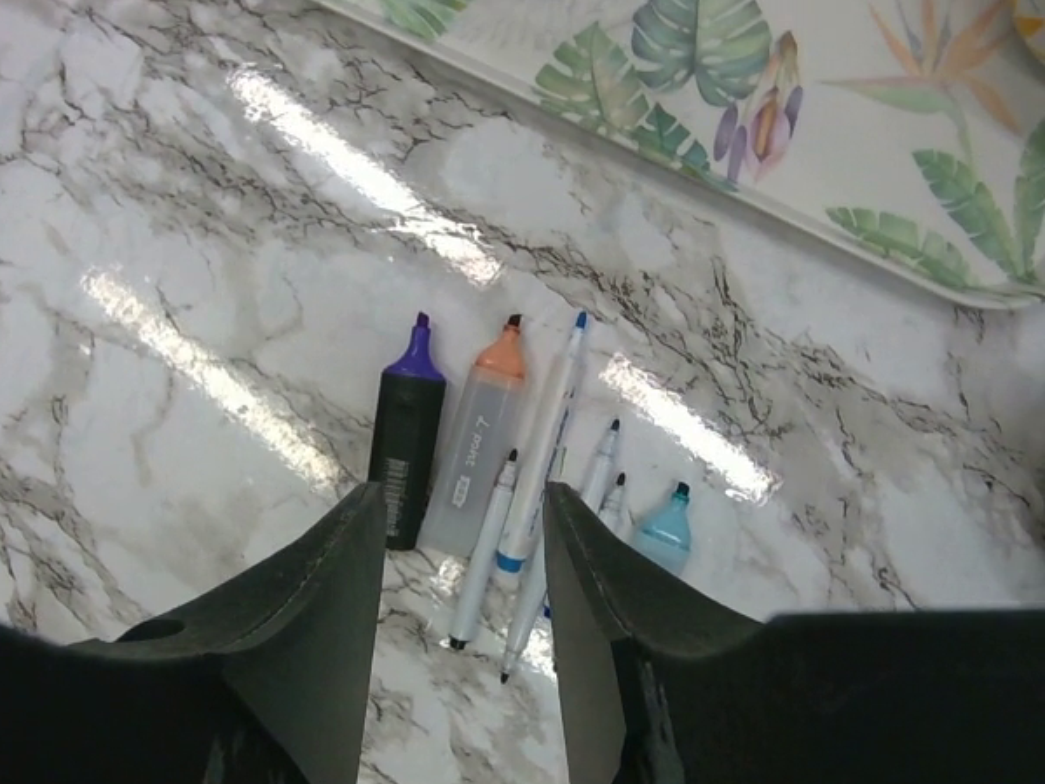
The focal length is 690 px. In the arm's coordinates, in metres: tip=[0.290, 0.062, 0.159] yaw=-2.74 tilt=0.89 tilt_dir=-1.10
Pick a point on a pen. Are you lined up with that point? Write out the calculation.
Pen: pixel (464, 618)
Where the gripper would land if lowered straight down: (505, 461)
Offset right in the image ≈ -0.018 m
Offset up in the image ≈ -0.066 m
Image right, in the arm's axes = (cos(yaw), sin(yaw)) = (cos(-2.74), sin(-2.74)) = (-0.920, -0.391)
Image up, in the arm's axes = (-sin(yaw), cos(yaw)) = (0.391, -0.920)
Move = offset right · image right + offset up · image up = -0.018 · (-0.920, -0.391) + (-0.066) · (0.391, -0.920) = (-0.009, 0.068) m
New position = tip + move = (0.290, 0.062) + (-0.009, 0.068) = (0.281, 0.130) m
Length of the move = √((-0.009)² + 0.068²) = 0.069 m
Lined up (within 0.02 m)? 0.069 ≥ 0.02, so no
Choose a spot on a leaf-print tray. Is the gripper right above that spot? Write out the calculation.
Leaf-print tray: pixel (873, 116)
Where the gripper would land if lowered straight down: (505, 461)
Offset right in the image ≈ 0.149 m
Offset up in the image ≈ 0.139 m
Image right, in the arm's axes = (cos(yaw), sin(yaw)) = (cos(-2.74), sin(-2.74)) = (-0.920, -0.391)
Image up, in the arm's axes = (-sin(yaw), cos(yaw)) = (0.391, -0.920)
Move = offset right · image right + offset up · image up = 0.149 · (-0.920, -0.391) + 0.139 · (0.391, -0.920) = (-0.083, -0.186) m
New position = tip + move = (0.290, 0.062) + (-0.083, -0.186) = (0.207, -0.124) m
Length of the move = √((-0.083)² + (-0.186)²) = 0.204 m
Lined up (within 0.02 m)? 0.204 ≥ 0.02, so no
